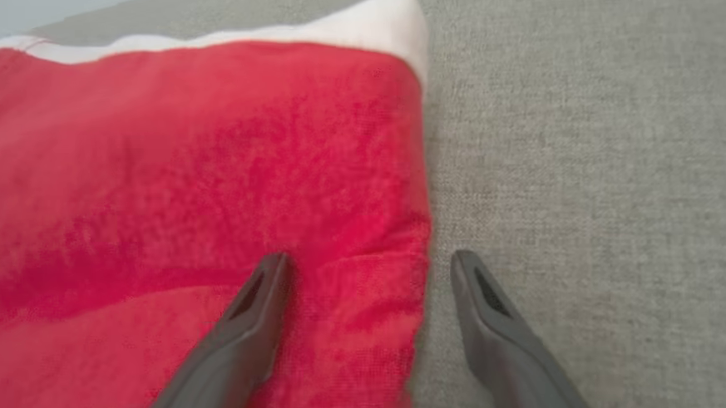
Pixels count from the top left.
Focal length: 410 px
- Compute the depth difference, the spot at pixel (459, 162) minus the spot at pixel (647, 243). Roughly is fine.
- 3 cm
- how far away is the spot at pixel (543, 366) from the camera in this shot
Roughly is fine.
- 7 cm
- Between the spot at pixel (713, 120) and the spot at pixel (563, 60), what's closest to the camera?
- The spot at pixel (713, 120)
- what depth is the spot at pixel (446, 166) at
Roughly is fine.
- 11 cm
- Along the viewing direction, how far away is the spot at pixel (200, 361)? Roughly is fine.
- 7 cm
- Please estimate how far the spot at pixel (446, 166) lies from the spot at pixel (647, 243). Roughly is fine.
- 5 cm
